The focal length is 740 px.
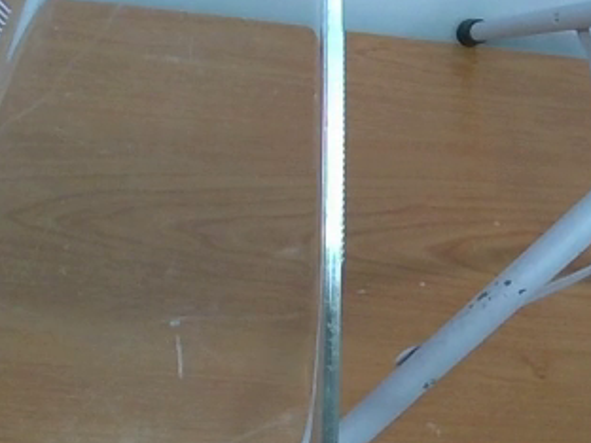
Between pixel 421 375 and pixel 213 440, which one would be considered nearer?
pixel 421 375

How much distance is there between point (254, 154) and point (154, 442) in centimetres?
19.2

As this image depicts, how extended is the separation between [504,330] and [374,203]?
0.108 meters

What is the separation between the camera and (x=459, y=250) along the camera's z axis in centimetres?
43.3

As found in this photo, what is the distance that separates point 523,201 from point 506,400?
0.455 feet

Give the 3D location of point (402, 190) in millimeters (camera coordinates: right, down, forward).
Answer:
(66, -19, 458)

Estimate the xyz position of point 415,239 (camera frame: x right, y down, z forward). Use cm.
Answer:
(7.1, 1.1, 43.5)

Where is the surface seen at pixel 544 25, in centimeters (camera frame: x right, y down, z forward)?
(14.0, -11.0, 41.8)

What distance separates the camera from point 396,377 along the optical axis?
260 millimetres

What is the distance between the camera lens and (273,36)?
53.6 centimetres

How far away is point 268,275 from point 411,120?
15.7cm

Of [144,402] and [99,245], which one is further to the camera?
[99,245]

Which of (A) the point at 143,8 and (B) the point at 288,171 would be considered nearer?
(B) the point at 288,171

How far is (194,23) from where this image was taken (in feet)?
1.761

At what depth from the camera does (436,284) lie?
1.366 feet

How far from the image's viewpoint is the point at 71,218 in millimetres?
428

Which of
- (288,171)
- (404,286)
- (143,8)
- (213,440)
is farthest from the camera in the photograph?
(143,8)

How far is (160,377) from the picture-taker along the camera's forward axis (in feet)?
1.235

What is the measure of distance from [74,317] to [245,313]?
89 mm

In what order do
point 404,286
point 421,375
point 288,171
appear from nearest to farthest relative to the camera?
point 421,375 < point 404,286 < point 288,171

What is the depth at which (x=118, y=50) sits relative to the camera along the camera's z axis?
518mm

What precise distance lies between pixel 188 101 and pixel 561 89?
26.3cm

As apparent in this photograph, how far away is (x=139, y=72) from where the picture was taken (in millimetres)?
506
